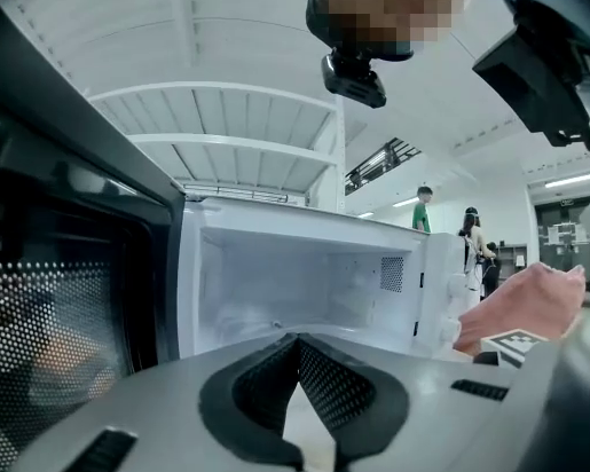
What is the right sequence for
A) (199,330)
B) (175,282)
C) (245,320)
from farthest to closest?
(245,320) > (199,330) > (175,282)

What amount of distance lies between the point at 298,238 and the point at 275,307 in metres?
0.30

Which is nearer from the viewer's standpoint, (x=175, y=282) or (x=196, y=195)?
(x=175, y=282)

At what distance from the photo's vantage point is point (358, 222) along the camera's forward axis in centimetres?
19.7

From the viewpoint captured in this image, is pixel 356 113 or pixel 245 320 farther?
pixel 356 113

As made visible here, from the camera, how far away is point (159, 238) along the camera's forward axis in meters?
0.10

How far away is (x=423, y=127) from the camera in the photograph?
2.00 metres

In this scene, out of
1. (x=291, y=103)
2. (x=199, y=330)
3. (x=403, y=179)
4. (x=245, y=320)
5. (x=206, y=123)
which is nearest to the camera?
(x=199, y=330)

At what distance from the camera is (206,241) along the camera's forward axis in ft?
0.59

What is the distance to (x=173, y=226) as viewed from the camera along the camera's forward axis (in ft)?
0.38

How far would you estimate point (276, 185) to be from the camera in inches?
53.77

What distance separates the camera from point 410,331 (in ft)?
0.70

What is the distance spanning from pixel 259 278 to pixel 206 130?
1.45m

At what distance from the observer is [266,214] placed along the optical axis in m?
0.17

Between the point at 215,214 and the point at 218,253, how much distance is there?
0.22 metres

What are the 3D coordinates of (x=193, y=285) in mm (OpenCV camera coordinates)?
(-93, 44, 139)

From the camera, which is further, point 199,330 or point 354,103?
point 354,103

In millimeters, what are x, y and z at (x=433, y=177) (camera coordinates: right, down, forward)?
(3138, -1406, 3247)

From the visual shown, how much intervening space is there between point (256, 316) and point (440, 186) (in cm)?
497.7

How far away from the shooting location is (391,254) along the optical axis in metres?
0.26

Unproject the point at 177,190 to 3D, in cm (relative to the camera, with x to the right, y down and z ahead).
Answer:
(-9.0, -3.6, 11.6)

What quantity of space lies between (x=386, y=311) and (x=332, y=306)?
7.06 inches
